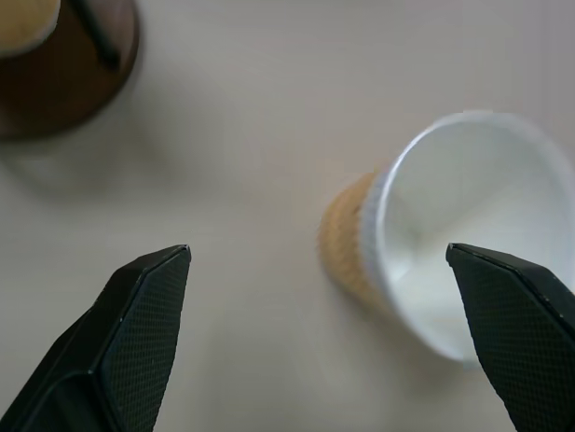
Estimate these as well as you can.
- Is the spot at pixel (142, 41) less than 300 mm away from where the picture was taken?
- Yes
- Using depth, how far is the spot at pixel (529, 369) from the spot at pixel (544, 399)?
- 5 mm
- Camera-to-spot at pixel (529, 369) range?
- 69 mm
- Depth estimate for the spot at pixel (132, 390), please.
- 64 mm
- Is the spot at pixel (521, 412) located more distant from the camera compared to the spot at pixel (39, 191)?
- No
